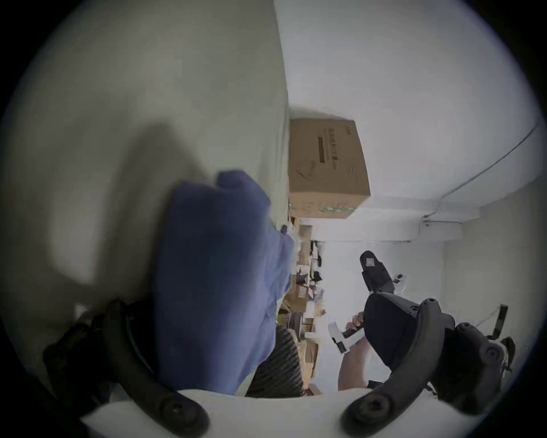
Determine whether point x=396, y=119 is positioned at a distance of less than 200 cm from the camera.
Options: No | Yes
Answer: Yes
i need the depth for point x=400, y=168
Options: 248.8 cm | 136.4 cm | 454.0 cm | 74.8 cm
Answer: 136.4 cm
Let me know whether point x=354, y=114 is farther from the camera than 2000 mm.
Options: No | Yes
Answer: No
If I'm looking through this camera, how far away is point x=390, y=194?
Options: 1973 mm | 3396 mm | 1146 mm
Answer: 1973 mm
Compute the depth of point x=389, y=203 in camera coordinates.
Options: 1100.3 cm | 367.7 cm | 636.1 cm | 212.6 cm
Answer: 212.6 cm
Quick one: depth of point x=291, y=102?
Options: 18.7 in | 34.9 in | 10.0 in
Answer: 34.9 in
